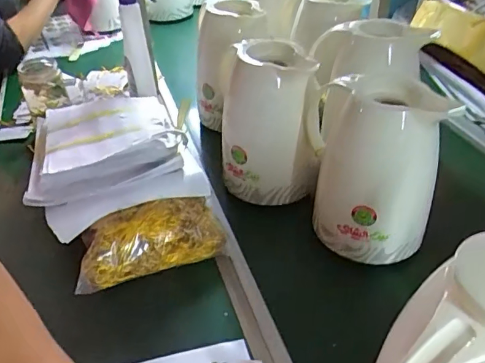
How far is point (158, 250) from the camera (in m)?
0.61
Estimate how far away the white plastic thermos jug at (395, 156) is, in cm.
64.0
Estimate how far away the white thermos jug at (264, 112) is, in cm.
72.1
